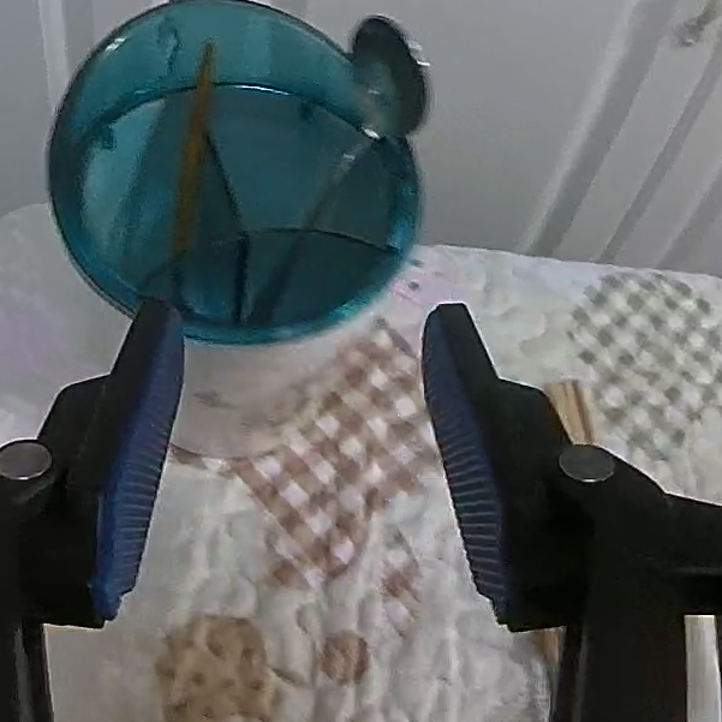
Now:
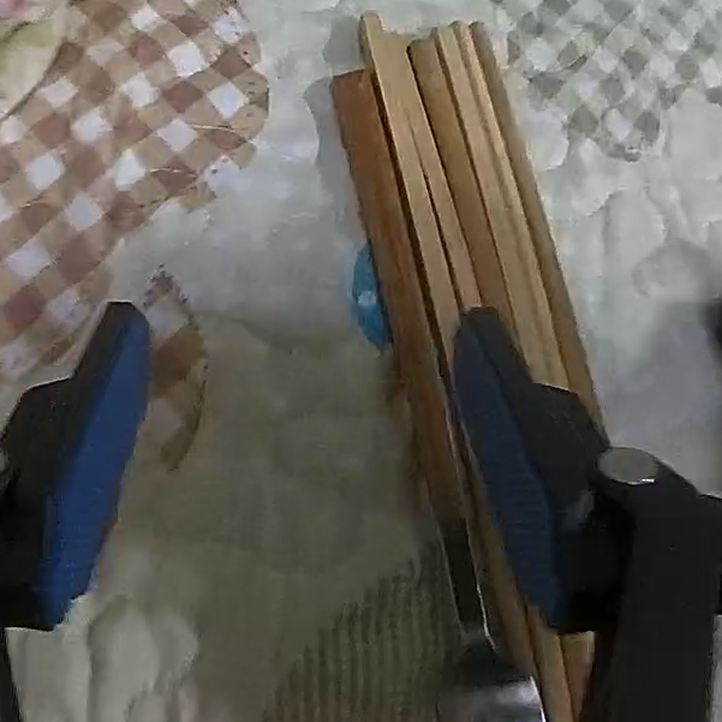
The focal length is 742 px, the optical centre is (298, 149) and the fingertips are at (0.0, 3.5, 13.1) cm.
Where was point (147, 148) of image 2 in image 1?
[384, 462]
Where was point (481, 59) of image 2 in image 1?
[577, 403]
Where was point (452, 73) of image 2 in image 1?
[559, 413]
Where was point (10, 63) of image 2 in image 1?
[302, 404]
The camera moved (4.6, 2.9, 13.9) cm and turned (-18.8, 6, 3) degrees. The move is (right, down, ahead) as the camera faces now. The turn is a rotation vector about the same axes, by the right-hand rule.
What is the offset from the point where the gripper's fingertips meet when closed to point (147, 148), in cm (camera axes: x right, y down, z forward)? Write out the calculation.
Same point in image 1: (384, 462)
Lens distortion: too large to triangulate
Depth ≈ 18.0 cm
Right of the camera = (x - centre x) × depth / focal length = (147 - 298) × 18.0 / 742 = -3.7 cm
Down from the camera = (y - centre y) × depth / focal length = (148 - 149) × 18.0 / 742 = 0.0 cm
Offset = (right, down, depth) - fingertips = (-3.7, 0.0, 18.0) - (0.0, 3.5, 13.1) = (-3.7, -3.5, 4.9) cm
Between the fingers? no
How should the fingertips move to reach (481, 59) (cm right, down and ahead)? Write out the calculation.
Same point in image 1: (577, 403)
Lens distortion: too large to triangulate
Depth ≈ 21.0 cm
Right of the camera = (x - centre x) × depth / focal length = (481 - 298) × 21.0 / 742 = 5.2 cm
Down from the camera = (y - centre y) × depth / focal length = (59 - 149) × 21.0 / 742 = -2.5 cm
Offset = (right, down, depth) - fingertips = (5.2, -2.5, 21.0) - (0.0, 3.5, 13.1) = (5.2, -6.0, 7.9) cm
Between the fingers? no
